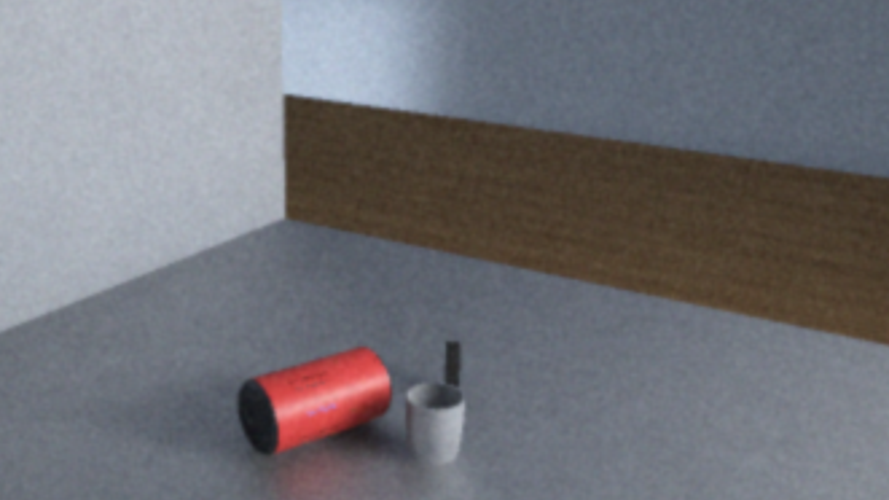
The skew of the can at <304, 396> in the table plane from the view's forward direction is 49°.
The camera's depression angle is 19°.
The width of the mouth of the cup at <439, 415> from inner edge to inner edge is 5 cm.
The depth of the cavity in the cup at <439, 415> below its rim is 5 cm.
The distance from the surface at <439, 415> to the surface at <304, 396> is 11 cm.
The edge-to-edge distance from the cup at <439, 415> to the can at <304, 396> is 3 cm.
